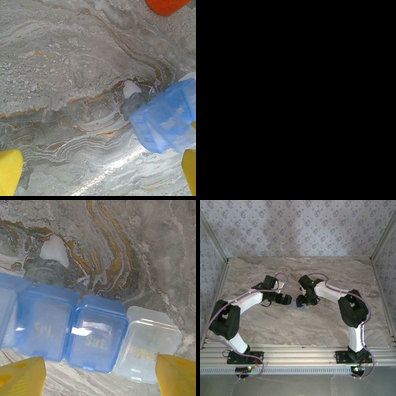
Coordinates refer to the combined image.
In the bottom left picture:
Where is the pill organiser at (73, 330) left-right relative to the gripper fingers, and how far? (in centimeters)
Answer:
My estimate is 1.4 cm left.
